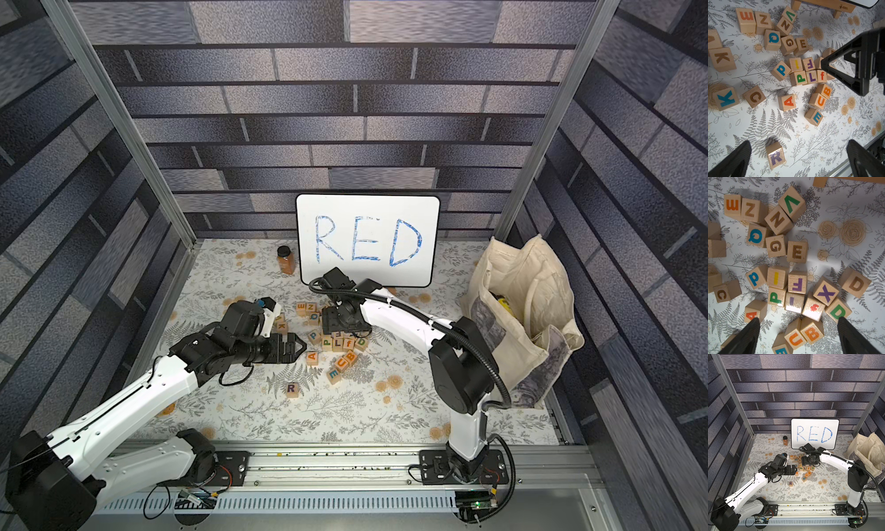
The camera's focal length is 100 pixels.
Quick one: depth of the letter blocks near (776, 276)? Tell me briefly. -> 6.2 inches.
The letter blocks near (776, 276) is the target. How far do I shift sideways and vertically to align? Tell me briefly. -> Adjust 1.3 inches left and 0.1 inches up.
